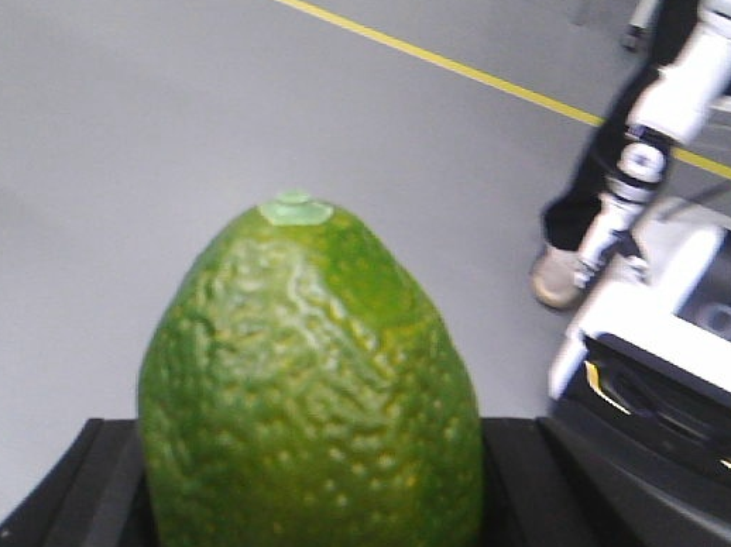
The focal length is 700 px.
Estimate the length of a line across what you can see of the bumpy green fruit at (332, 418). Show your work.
Physical span ≈ 5.2 cm
Edge pixels: (140, 418), (479, 418)
Span in the image = 479 - 140 = 339 px
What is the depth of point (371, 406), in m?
0.095
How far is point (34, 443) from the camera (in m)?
1.283
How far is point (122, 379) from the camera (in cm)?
138.6
